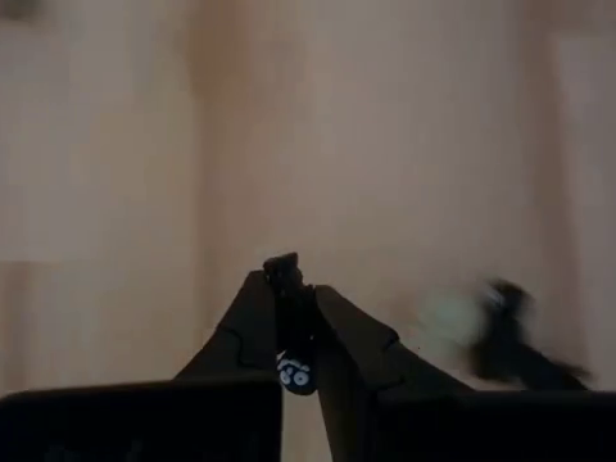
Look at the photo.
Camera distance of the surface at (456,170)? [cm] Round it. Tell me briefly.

Maybe 16 cm.

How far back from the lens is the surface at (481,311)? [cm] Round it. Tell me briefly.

Estimated at 15 cm.

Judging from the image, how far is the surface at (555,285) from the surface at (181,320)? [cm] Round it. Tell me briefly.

About 14 cm.

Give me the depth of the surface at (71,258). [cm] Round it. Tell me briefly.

Looks like 16 cm.

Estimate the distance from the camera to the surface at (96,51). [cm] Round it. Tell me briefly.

17 cm.

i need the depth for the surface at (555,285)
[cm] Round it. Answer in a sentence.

The depth is 16 cm.

